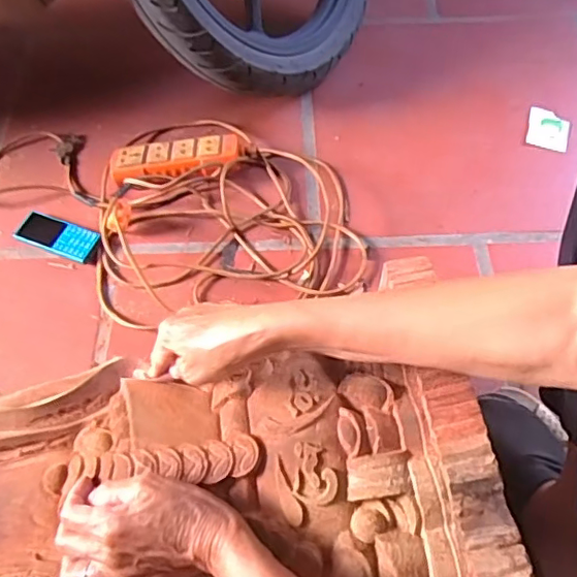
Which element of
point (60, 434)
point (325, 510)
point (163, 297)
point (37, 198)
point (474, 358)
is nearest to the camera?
point (474, 358)

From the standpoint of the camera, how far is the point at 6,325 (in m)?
0.769

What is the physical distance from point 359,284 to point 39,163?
53.3 cm

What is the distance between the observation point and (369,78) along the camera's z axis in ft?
3.275

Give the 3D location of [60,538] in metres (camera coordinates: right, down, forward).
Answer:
(-0.171, 0.187, 0.433)

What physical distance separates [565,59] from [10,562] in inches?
44.00

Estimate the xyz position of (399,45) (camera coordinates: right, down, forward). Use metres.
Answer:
(0.204, -0.444, 1.062)

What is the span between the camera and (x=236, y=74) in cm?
83.1

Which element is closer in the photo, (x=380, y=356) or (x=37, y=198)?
(x=380, y=356)

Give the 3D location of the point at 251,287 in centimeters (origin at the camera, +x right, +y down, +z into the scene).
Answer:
(-5.0, -0.1, 77.5)

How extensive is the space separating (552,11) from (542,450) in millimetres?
929

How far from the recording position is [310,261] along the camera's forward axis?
769 mm

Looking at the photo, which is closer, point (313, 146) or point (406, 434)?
point (406, 434)

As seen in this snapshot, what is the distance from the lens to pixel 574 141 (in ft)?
3.041

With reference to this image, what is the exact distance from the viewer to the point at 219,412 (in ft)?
1.642

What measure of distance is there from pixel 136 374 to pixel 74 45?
74.4 cm

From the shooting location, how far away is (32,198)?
0.865 metres

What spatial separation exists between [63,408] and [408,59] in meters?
0.840

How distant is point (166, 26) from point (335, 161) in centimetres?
31.4

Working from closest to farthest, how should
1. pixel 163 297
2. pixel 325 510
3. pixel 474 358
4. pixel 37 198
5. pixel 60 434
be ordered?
pixel 474 358 → pixel 325 510 → pixel 60 434 → pixel 163 297 → pixel 37 198

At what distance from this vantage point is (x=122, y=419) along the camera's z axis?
1.652ft

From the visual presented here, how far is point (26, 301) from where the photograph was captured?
78.5 cm

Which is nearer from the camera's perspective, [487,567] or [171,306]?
[487,567]
